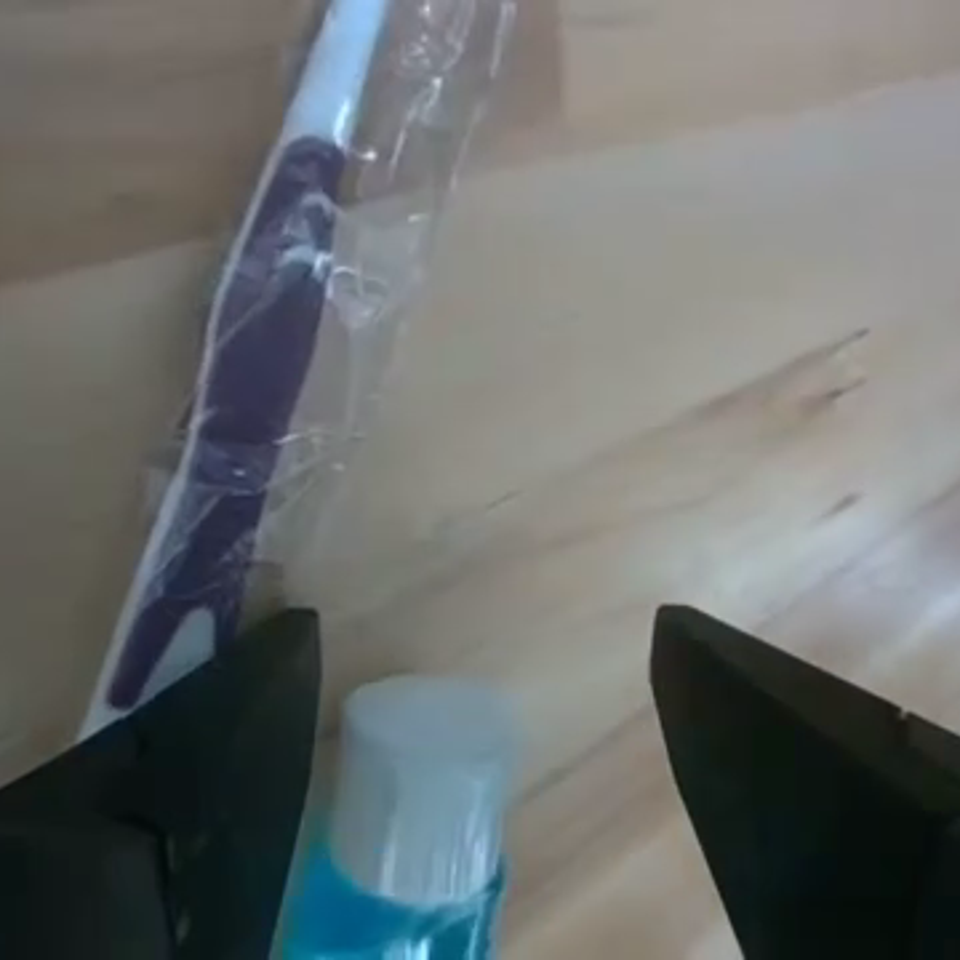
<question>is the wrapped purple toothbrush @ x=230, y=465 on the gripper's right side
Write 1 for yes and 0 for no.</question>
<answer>0</answer>
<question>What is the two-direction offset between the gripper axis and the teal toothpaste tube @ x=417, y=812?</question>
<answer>1.0 cm to the left, 1.5 cm down.</answer>
